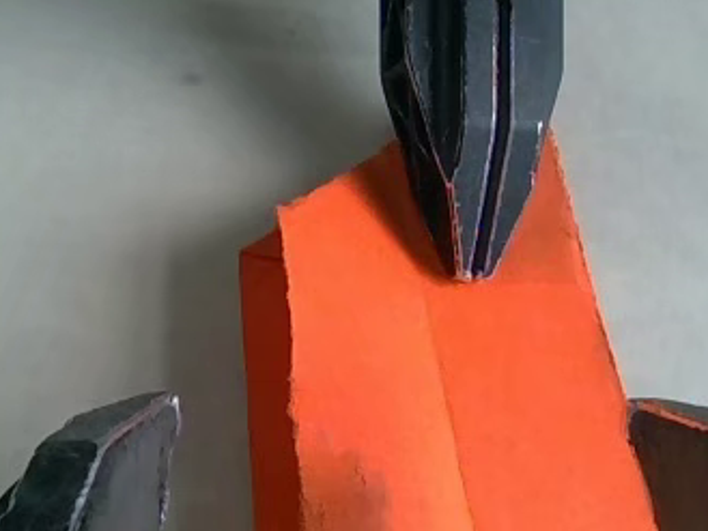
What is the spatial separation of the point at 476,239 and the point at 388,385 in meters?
0.038

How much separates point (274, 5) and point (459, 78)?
6.2cm

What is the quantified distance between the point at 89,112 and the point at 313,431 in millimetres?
79

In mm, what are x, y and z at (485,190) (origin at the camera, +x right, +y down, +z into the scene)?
(25, -14, 162)

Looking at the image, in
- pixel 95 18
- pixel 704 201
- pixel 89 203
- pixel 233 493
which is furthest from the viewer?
pixel 704 201

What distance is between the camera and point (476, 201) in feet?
0.522

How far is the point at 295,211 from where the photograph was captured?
15.3 cm

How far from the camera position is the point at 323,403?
131 millimetres

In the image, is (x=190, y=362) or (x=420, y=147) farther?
(x=420, y=147)

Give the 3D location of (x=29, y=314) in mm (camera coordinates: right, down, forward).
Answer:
(-52, 8, 135)

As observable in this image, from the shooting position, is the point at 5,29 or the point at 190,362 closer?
the point at 190,362

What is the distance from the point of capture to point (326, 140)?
0.589ft

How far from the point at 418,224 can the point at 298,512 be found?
64 mm

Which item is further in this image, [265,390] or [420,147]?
[420,147]

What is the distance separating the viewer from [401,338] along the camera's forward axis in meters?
0.149

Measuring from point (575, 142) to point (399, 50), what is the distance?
0.201 ft

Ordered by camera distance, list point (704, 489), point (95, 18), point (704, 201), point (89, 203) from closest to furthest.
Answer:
point (704, 489) < point (89, 203) < point (95, 18) < point (704, 201)

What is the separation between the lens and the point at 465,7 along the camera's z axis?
0.156 m

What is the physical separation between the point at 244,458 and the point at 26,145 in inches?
2.80

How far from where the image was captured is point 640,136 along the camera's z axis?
210 millimetres

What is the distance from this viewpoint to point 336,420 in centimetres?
13.1

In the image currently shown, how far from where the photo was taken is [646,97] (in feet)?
0.722

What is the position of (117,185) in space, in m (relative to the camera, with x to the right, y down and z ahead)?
(-0.043, -0.014, 0.156)
